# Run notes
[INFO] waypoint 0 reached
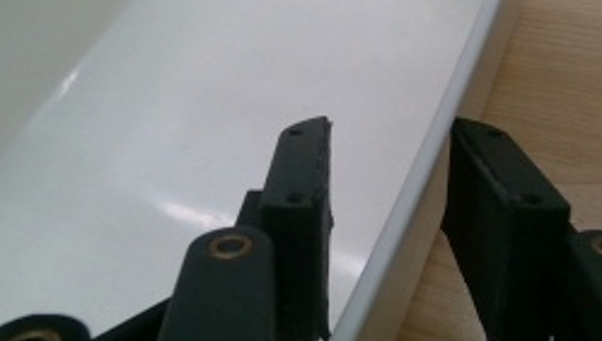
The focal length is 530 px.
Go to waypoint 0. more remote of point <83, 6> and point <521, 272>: point <83, 6>
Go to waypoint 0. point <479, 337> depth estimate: 14.7 cm
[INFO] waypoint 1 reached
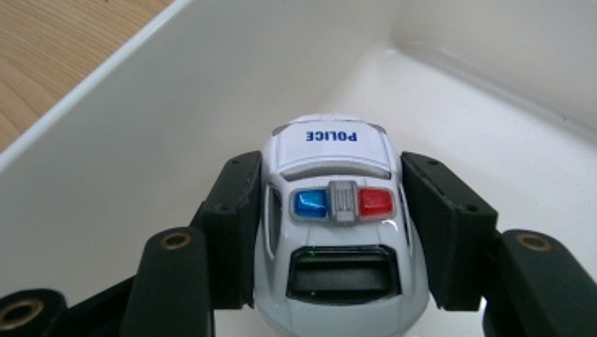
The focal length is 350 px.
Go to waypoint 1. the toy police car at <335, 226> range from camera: 8.0 cm
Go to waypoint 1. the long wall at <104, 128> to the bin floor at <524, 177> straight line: 16.3 cm
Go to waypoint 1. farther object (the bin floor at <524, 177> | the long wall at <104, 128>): the bin floor
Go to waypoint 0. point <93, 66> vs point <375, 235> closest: point <375, 235>
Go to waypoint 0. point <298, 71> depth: 21.6 cm
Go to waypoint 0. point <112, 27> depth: 25.6 cm
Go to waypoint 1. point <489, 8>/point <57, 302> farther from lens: point <489, 8>
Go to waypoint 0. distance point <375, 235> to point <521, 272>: 9.9 cm
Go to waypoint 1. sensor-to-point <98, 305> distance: 6.4 cm
